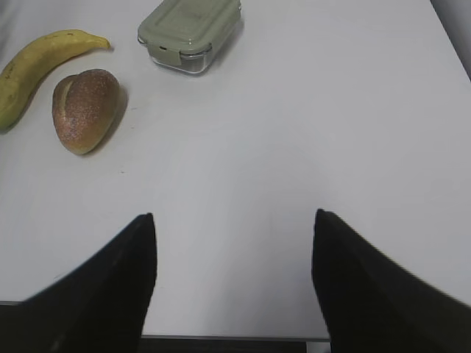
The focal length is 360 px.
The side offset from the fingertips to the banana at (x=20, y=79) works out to 257 mm left.
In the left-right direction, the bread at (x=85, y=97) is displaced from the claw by 152 mm left.
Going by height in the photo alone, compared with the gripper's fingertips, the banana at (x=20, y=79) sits higher.
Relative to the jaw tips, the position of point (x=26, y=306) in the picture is lower.
